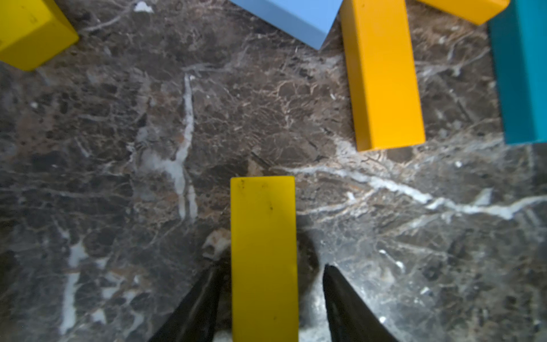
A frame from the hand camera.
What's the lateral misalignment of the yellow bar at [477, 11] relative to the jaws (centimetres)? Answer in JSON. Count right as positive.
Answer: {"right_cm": 12.1}
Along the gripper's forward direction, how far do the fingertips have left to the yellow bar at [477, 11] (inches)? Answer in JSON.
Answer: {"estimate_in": 2.9}
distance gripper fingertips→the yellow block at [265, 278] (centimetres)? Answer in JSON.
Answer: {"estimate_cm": 0.8}
